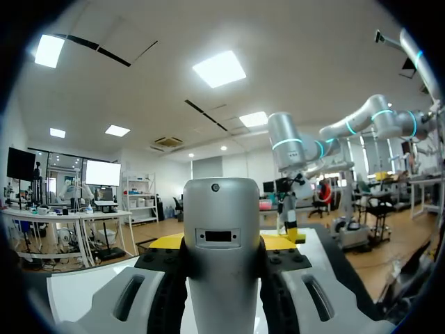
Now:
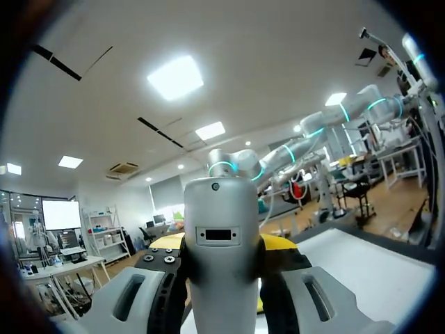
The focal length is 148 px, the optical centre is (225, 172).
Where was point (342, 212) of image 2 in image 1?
[356, 226]
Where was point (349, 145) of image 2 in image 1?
[389, 160]
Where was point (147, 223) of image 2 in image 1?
[182, 195]
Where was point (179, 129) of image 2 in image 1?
[224, 114]
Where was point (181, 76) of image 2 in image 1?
[224, 68]
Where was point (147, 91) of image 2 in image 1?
[193, 78]
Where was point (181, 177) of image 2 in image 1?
[223, 158]
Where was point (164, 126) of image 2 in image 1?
[209, 110]
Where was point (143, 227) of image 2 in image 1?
[177, 197]
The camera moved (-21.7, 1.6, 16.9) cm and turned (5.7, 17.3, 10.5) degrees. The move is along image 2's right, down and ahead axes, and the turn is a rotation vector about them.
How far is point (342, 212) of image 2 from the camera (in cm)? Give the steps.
Same point in image 1: (356, 226)
Lens distortion: too large to triangulate
Depth ≈ 156.3 cm
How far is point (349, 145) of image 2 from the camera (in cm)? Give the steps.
Same point in image 1: (389, 160)
Lens distortion: too large to triangulate
Depth ≈ 379.7 cm
